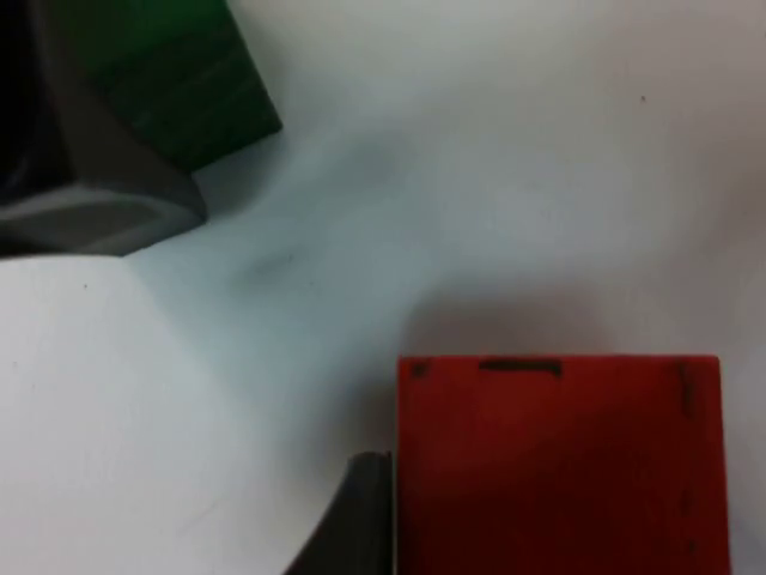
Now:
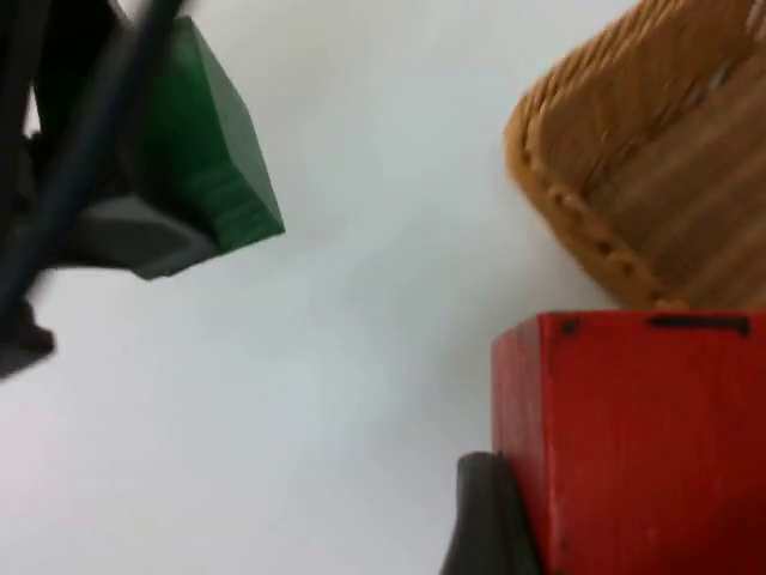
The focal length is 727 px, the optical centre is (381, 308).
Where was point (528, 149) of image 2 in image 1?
out of view
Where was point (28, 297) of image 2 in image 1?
moved
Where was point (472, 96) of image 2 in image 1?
out of view
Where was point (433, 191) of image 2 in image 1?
out of view
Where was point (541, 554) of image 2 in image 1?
on the gripper
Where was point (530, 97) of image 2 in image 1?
out of view
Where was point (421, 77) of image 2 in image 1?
out of view
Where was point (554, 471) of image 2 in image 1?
moved
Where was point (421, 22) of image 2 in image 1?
out of view
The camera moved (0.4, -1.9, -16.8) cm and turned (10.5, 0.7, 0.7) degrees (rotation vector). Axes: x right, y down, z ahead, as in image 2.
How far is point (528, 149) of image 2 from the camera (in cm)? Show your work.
Match in image 1: out of view, so can't triangulate
Estimated depth ~ 29.0 cm
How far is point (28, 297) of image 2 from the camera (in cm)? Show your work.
Match in image 1: it moved, so can't triangulate
Estimated depth ~ 12.9 cm
